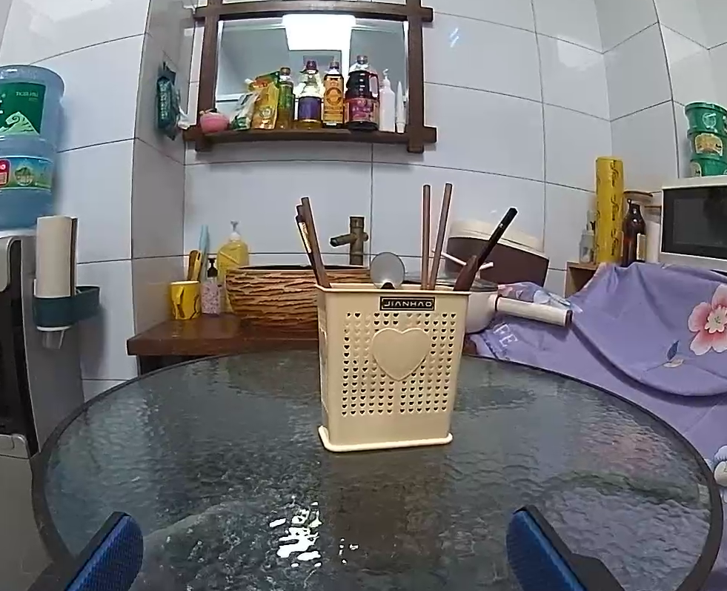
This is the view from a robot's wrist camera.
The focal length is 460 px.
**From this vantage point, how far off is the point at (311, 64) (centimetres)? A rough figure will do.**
129 centimeters.

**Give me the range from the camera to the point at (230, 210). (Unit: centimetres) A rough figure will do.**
138 centimeters.

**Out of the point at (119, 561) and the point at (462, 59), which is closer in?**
The point at (119, 561).

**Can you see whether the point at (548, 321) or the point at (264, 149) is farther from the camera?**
The point at (264, 149).

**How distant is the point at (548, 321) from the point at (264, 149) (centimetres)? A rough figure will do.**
97 centimeters.

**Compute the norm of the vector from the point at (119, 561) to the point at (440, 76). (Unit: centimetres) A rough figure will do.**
157 centimeters.

